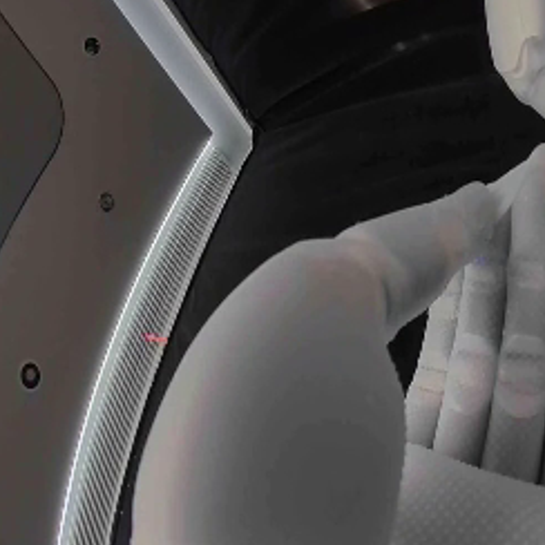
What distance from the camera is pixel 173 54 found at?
1341 mm

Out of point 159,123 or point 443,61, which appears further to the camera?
point 159,123

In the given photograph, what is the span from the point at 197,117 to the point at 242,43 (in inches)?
13.77

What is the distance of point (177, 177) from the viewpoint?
138.1 centimetres

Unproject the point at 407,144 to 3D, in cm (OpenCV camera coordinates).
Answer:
(40.3, -33.2, 85.6)

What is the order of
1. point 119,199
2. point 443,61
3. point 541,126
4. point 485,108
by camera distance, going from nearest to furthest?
point 541,126 → point 485,108 → point 443,61 → point 119,199

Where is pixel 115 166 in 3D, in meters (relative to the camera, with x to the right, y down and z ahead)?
(-0.648, -0.338, 1.171)

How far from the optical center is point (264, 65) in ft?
4.60

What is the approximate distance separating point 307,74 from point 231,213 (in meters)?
0.62

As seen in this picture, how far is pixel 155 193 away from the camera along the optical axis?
1.30 meters

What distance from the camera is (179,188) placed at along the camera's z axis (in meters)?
1.39

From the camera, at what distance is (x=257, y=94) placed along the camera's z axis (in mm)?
1532

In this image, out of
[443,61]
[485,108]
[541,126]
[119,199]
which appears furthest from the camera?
[119,199]

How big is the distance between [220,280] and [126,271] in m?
0.39

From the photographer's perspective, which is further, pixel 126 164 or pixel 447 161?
pixel 126 164

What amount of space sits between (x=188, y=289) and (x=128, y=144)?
55.3 centimetres

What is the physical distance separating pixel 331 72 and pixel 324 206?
0.64 meters

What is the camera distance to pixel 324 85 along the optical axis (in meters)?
1.32

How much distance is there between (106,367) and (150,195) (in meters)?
0.58

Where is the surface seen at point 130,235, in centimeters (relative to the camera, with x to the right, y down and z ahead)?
(-58.6, -12.3, 122.2)

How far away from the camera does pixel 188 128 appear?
1418mm

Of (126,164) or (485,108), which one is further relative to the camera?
(126,164)

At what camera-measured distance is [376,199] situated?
828 mm
